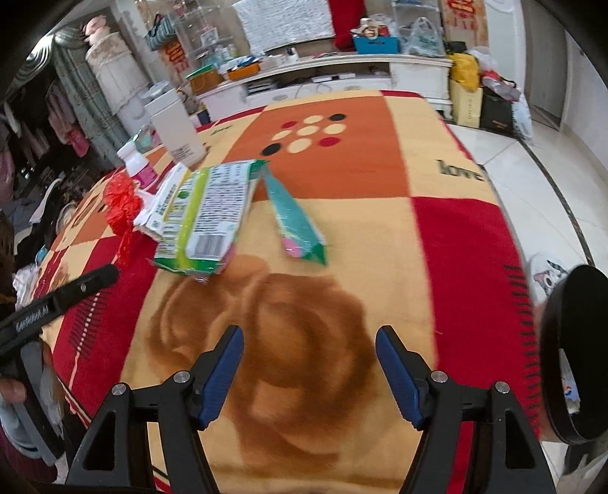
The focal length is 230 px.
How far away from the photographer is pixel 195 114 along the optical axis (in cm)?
159.0

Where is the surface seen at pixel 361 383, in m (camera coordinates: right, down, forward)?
(0.033, 0.067, 0.123)

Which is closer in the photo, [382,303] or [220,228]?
[382,303]

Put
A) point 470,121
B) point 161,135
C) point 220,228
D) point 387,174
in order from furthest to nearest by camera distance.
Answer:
point 470,121, point 161,135, point 387,174, point 220,228

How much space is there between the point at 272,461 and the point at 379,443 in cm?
6.4

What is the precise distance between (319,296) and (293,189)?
12.4 cm

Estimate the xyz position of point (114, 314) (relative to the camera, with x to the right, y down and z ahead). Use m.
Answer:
(-0.225, 0.052, 0.205)

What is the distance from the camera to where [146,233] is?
0.710ft

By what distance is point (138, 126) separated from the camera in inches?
62.39

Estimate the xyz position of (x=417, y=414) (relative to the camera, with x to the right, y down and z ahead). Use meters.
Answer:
(0.037, 0.048, 0.061)

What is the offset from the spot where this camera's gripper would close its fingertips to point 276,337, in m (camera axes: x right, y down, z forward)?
(-0.021, 0.008, 0.023)

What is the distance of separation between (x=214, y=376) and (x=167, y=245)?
0.537 feet

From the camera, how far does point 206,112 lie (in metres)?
1.573

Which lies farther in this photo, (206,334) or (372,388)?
(206,334)

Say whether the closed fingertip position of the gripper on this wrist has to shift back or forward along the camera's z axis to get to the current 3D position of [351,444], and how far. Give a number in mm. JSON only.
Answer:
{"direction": "back", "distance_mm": 25}

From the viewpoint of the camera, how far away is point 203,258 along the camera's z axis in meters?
0.183

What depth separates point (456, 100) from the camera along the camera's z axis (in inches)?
40.36

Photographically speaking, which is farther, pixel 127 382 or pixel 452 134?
pixel 452 134

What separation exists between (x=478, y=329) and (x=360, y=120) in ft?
1.071

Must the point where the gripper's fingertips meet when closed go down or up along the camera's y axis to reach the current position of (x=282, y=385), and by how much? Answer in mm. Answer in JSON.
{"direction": "down", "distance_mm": 35}

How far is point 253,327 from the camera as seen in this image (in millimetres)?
160

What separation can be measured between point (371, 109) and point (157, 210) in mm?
366

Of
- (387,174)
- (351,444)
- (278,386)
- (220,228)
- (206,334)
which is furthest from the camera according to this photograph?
(387,174)

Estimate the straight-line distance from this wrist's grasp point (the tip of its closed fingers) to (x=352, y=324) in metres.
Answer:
0.033

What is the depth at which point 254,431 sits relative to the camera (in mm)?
119

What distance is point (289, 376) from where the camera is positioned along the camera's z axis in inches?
5.35

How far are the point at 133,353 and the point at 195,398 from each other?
16.8 centimetres
